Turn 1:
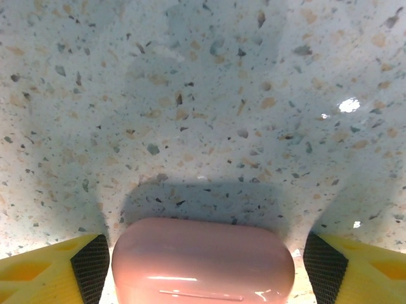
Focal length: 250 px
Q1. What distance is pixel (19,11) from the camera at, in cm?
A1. 6.2 centimeters

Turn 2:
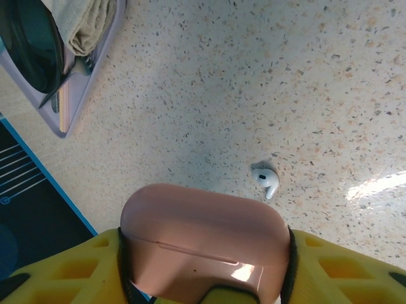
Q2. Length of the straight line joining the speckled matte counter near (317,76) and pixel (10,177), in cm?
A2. 70.7 centimeters

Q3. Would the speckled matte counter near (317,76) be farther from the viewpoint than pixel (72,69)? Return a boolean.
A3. false

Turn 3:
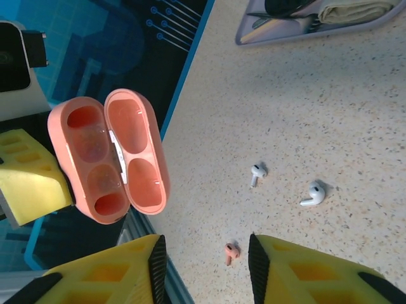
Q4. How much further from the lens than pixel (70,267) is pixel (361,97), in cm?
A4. 19.4 centimeters

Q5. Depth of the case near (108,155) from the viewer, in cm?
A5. 11.8 centimeters

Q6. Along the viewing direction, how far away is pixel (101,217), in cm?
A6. 11.9 centimeters

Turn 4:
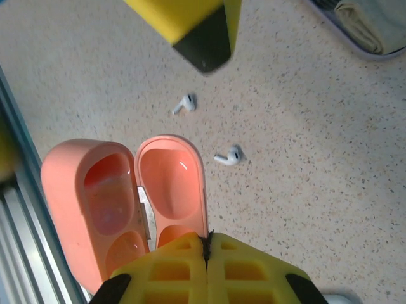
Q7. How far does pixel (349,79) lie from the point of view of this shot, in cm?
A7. 29.0 centimeters

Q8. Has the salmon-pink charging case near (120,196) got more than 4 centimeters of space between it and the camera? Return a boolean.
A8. true

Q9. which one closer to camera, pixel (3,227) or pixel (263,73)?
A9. pixel (263,73)

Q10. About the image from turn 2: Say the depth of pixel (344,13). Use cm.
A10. 13.5 centimeters

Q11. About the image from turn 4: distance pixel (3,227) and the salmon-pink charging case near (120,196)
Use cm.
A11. 40.4 centimeters

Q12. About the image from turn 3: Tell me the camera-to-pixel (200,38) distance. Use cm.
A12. 72.7 centimeters

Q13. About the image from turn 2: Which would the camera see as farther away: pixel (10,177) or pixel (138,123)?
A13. pixel (10,177)

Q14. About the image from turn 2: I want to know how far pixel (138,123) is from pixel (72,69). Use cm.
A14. 10.2 centimeters

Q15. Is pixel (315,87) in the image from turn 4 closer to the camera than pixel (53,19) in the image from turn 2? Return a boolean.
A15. false

